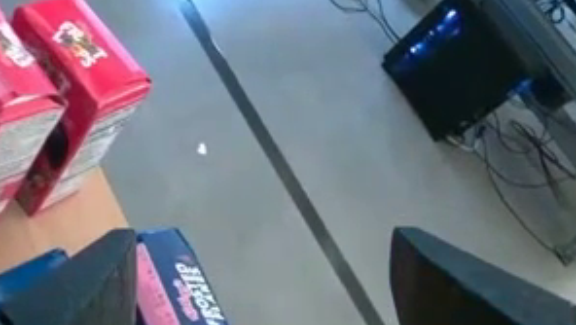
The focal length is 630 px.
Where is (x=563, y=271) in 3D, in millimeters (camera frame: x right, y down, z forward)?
(1163, 463, 2857)

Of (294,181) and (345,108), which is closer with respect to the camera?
(294,181)

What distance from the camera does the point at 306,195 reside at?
6.986ft

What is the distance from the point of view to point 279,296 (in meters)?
1.814

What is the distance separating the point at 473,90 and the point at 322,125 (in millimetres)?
721

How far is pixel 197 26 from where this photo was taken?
7.573 ft

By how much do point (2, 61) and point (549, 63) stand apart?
2667mm

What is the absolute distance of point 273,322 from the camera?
174.5cm

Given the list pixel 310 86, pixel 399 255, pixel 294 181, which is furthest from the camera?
pixel 310 86

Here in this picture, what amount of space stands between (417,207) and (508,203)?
0.633 meters

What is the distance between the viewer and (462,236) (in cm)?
254.2

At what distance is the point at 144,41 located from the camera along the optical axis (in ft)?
6.825

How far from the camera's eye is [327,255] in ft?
6.658

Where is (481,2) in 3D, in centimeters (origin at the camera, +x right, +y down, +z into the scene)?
(78.3, -65.6, 267.2)

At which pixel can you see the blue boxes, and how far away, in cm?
[170,310], 26.4 cm

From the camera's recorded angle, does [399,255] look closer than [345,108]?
Yes

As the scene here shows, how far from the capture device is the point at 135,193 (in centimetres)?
170.8

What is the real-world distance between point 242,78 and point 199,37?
218mm
